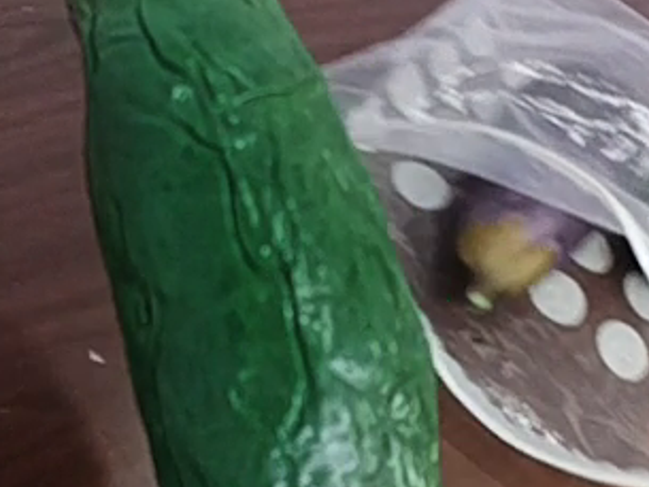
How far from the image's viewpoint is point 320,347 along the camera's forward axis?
0.238 ft

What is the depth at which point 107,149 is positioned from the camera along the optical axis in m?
0.083

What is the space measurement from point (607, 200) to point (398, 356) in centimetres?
16.5

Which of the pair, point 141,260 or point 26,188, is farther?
point 26,188

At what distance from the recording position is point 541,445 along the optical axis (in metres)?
0.250

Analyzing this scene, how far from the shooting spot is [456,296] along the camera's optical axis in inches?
12.06

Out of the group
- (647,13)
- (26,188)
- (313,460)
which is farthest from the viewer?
(647,13)

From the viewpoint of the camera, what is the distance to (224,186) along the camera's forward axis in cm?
7.8

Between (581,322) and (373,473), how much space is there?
27.2 cm

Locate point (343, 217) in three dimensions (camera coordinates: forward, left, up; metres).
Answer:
(0.080, -0.002, 0.003)

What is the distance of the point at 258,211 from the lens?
7.7 centimetres

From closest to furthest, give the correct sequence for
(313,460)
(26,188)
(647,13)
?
(313,460) < (26,188) < (647,13)

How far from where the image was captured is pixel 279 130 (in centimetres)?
8.3

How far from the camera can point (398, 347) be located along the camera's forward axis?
78 millimetres

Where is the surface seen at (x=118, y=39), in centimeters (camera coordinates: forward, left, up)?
(8.7, 2.7, 2.6)

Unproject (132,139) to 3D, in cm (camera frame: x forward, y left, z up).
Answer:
(8.1, 2.2, 1.2)

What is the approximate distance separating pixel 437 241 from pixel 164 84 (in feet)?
0.813

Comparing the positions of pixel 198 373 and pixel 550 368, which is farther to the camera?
pixel 550 368

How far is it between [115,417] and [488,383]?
0.147m

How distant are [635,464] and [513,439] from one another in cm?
7.9

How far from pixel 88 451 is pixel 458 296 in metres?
0.166

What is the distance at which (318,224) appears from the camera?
0.256 feet
